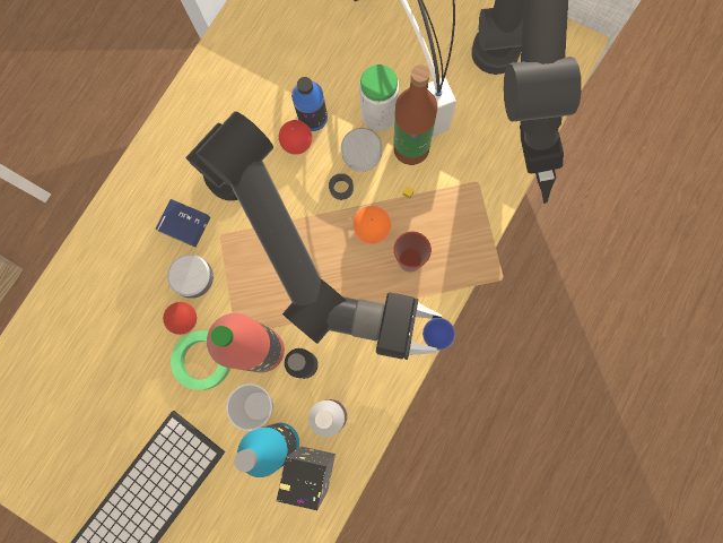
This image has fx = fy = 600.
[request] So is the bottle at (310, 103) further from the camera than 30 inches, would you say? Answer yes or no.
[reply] yes
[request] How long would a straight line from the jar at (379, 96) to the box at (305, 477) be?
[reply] 27.2 inches
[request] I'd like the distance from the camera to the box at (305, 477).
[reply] 37.4 inches
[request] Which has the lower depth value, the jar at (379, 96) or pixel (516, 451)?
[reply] the jar at (379, 96)
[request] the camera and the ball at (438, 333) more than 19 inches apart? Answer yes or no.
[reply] yes
